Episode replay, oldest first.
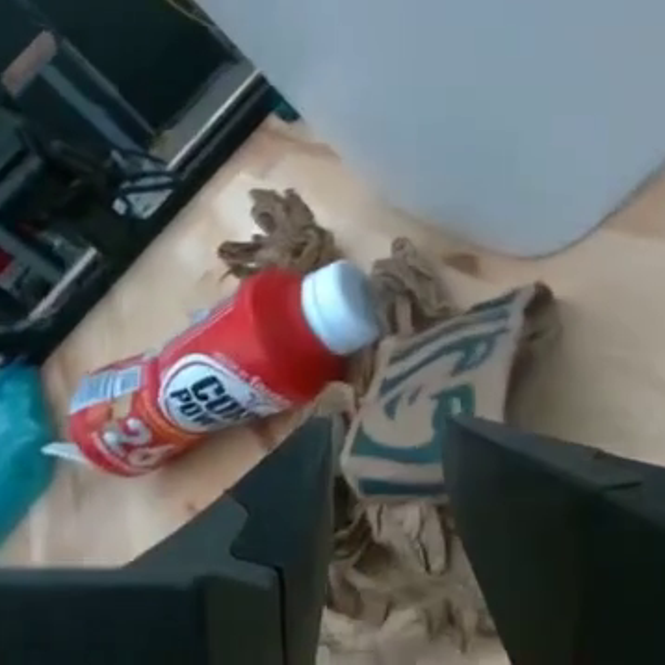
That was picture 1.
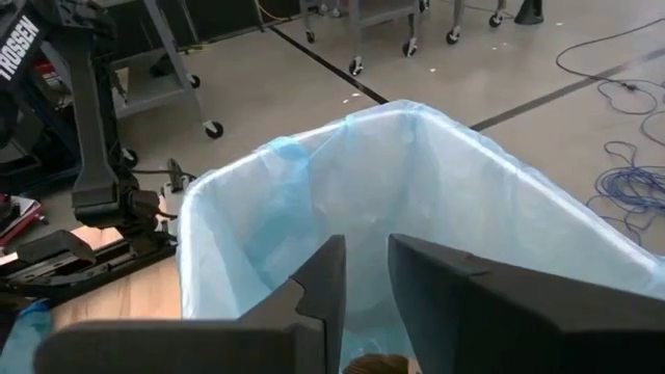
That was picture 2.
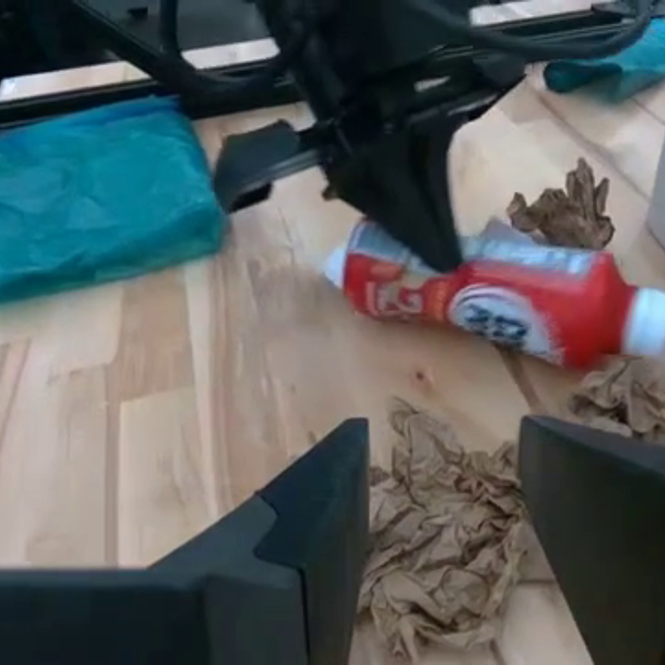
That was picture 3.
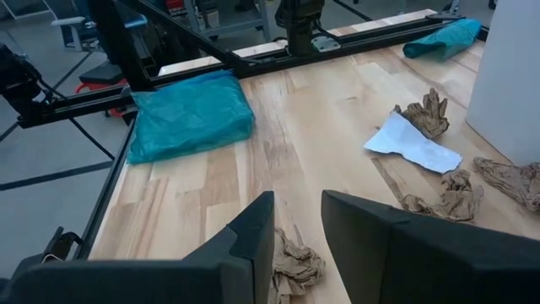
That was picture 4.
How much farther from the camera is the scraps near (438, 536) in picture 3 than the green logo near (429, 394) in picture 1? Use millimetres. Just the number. 64
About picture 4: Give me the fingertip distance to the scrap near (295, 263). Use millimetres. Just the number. 164
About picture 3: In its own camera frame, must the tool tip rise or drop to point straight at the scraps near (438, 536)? down
